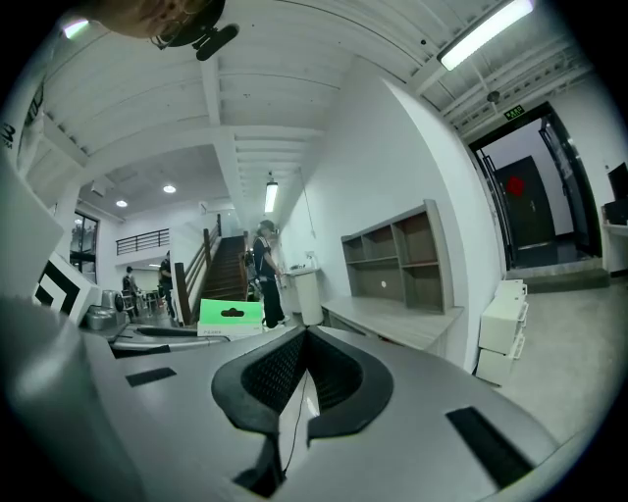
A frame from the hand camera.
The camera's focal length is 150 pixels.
please estimate depth for the spot at pixel x=193, y=171
(Unit: feet)
7.9
I'm wondering how far the spot at pixel x=192, y=254 is from the spot at pixel x=338, y=123. (Unit: feet)
13.8
Which one is closer up, the spot at pixel x=250, y=174 or the spot at pixel x=338, y=123?
spot at pixel x=338, y=123
Where along the depth axis is the spot at pixel x=184, y=244, counting from the camera (feet)?
10.2
